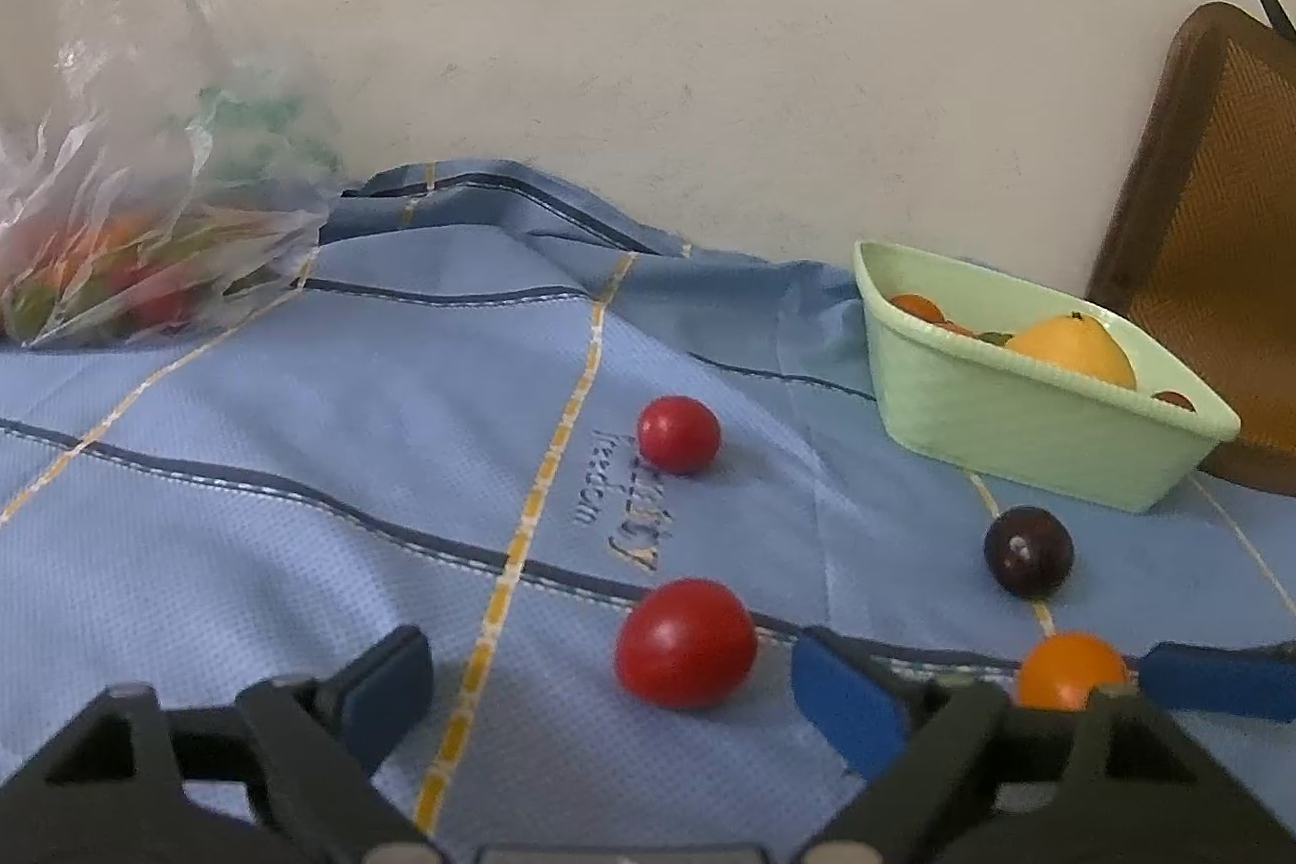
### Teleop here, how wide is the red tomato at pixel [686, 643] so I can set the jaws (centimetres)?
The span of the red tomato at pixel [686, 643] from edge to edge is 3.0cm.

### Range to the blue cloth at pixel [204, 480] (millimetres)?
The camera is separated from the blue cloth at pixel [204, 480] by 198mm.

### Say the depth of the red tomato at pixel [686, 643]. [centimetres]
The camera is separated from the red tomato at pixel [686, 643] by 14.9cm.

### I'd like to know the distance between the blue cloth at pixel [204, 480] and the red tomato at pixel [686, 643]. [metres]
The actual distance between the blue cloth at pixel [204, 480] and the red tomato at pixel [686, 643] is close to 0.150m.

